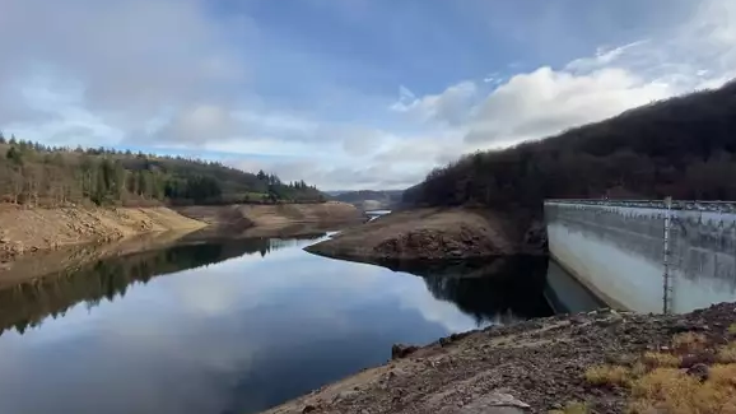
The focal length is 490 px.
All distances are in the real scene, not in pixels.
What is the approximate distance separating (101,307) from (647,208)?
3738 centimetres

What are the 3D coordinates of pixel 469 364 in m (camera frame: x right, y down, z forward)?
(2.68, 4.17, 12.77)

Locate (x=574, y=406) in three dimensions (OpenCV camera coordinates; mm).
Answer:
(3151, 3044, 7344)

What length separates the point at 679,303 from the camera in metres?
22.3

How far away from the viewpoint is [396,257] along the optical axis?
60.9 meters

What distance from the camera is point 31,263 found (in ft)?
180

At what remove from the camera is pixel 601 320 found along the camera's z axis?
14187 millimetres

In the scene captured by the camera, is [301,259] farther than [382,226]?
No

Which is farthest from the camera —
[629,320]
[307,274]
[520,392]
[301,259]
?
[301,259]

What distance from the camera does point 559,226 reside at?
57679 mm

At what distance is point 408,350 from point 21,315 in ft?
94.3

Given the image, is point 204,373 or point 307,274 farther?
point 307,274

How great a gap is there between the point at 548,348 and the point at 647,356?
317 cm

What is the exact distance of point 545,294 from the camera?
40.1 meters

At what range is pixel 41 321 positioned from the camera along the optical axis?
103ft

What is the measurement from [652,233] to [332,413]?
72.7ft

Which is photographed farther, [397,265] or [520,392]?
[397,265]

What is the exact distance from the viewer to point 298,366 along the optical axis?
21.4 metres

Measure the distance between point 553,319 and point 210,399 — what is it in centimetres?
1286

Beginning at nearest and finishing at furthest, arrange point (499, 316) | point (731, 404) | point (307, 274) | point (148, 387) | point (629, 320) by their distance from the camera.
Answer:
1. point (731, 404)
2. point (629, 320)
3. point (148, 387)
4. point (499, 316)
5. point (307, 274)

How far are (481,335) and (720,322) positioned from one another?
25.1 ft

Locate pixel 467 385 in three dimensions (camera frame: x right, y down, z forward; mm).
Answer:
(2109, 3758, 10186)

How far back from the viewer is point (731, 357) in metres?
8.22
